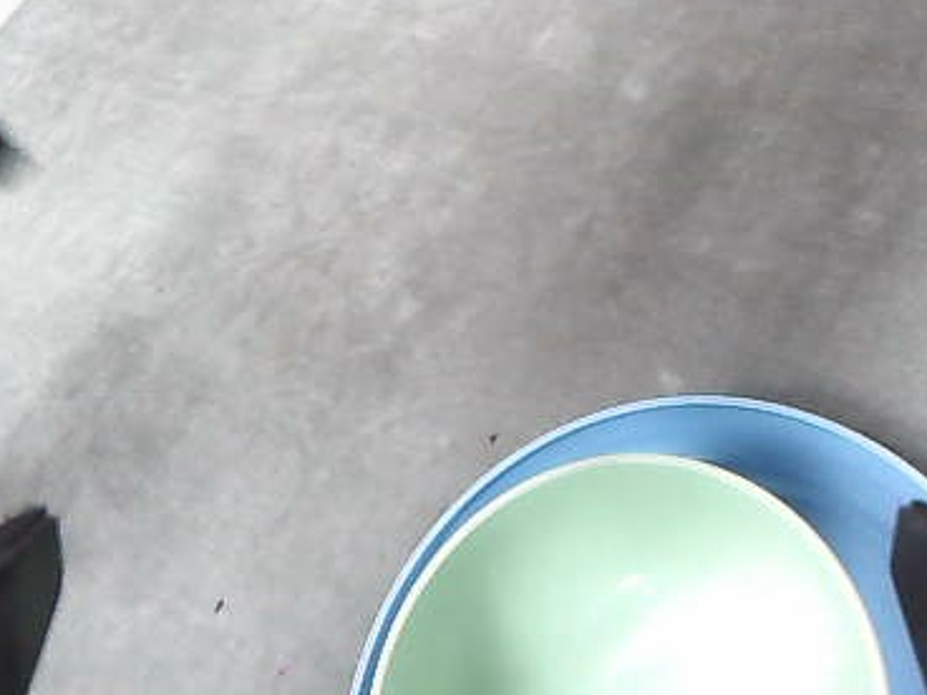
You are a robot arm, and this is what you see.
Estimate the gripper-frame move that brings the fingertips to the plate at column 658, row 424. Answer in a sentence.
The hand-frame displacement from the fingertips to the plate at column 658, row 424 is 58 millimeters right, 106 millimeters down and 216 millimeters forward.
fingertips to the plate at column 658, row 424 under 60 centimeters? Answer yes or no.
yes
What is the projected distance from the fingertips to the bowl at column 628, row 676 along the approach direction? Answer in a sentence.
The forward offset of the bowl at column 628, row 676 from the gripper's fingertips along the gripper's pointing direction is 169 millimeters.
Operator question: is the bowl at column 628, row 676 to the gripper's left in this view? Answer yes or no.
no
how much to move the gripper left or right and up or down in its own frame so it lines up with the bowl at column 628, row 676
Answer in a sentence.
The sideways and vertical offset from the gripper's axis to the bowl at column 628, row 676 is 45 millimeters right and 165 millimeters down.
